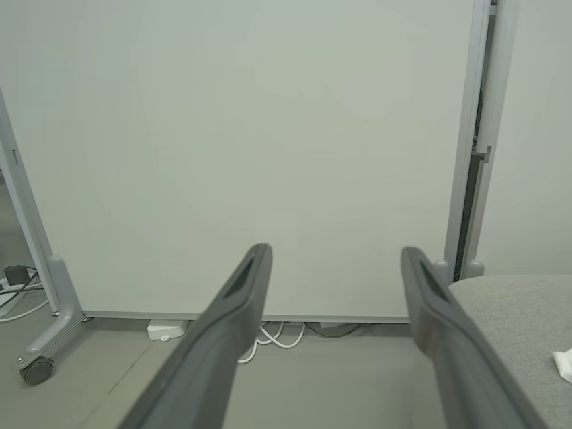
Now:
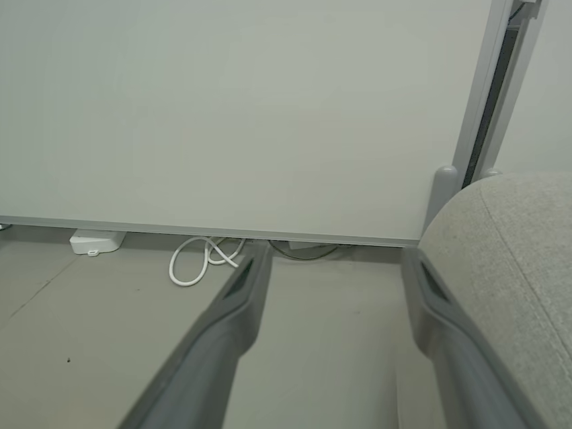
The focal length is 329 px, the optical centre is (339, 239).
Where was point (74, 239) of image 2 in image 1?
[150, 328]
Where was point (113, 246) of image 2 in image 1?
[180, 332]
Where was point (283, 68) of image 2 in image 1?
[317, 202]
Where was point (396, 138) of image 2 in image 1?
[399, 243]
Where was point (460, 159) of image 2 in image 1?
[449, 255]
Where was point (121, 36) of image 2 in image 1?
[207, 187]
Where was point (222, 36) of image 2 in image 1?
[276, 185]
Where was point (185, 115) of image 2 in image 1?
[247, 235]
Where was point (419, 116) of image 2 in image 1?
[415, 228]
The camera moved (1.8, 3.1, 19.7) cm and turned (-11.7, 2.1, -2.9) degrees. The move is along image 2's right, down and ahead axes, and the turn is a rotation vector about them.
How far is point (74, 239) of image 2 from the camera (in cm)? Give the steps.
Same point in image 1: (150, 328)
Lens distortion: too large to triangulate
Estimated depth ≈ 69.1 cm
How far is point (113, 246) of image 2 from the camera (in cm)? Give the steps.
Same point in image 1: (180, 332)
Lens distortion: small
Without the rotation = (180, 332) rotated by (11.7, -2.1, 2.9) degrees = (168, 255)
Shift in x = 168 - 113 = 55 px
Pixels from centre = 168 - 339 = -171 px
Depth = (focal length · move right - pixels from centre · move ahead) / shift = (329 · 1.8 - (-171) · 19.7) / 55 = (592.2 - (-3368.7)) / 55 = 3960.9 / 55 = 72.0 cm
